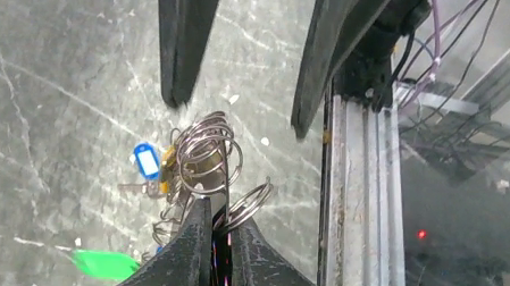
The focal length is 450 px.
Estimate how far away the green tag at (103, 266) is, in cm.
45.0
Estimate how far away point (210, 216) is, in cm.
13.2
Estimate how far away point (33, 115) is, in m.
0.52
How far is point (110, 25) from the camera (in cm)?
60.4
